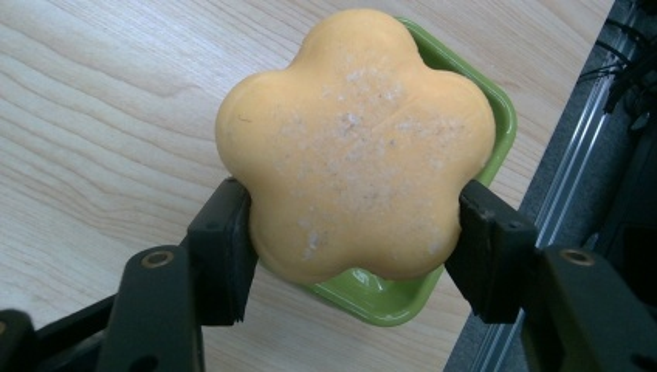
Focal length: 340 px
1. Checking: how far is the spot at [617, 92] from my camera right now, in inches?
Looks like 41.9 in.
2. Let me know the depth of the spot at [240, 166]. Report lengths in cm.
The depth is 7.5 cm.
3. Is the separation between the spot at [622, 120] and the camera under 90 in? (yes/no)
yes
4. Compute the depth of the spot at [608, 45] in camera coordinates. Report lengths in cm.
Maybe 105.4 cm.
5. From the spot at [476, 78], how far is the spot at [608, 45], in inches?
Roughly 49.9 in.
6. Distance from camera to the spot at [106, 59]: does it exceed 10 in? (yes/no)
no
